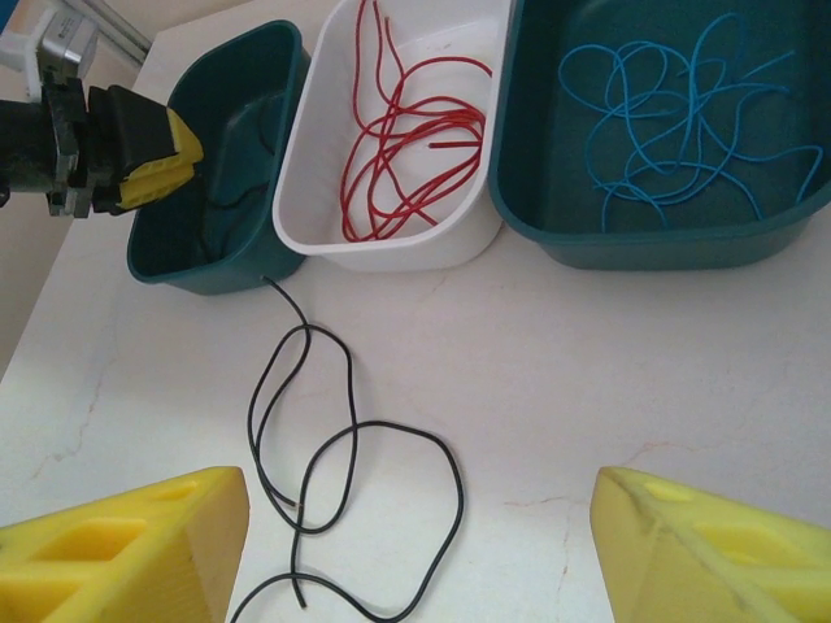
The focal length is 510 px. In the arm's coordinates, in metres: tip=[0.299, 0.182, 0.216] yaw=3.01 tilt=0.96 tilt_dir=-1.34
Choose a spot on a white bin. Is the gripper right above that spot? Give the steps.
White bin: at (318, 169)
Going straight down, the gripper lands at: (597, 516)
Error right in the image ≈ -0.169 m
Error up in the image ≈ 0.251 m
Image right, in the arm's axes = (cos(yaw), sin(yaw)) = (cos(3.01), sin(3.01)) = (-0.991, 0.131)
Image up, in the arm's axes = (-sin(yaw), cos(yaw)) = (-0.131, -0.991)
Move = error right * image right + error up * image up = -0.169 * (-0.991, 0.131) + 0.251 * (-0.131, -0.991) = (0.135, -0.271) m
Target = tip + move = (0.299, 0.182) + (0.135, -0.271) = (0.434, -0.089) m
Length of the move = sqrt(0.135^2 + (-0.271)^2) = 0.303 m
Lined up (within 0.02 m)? 0.303 >= 0.02, so no
